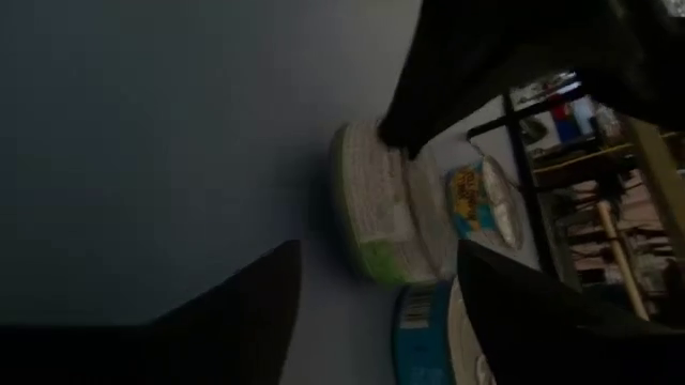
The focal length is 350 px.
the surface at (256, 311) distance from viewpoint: 6.7 cm
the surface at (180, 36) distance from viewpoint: 13.5 cm
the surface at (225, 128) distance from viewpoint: 13.9 cm
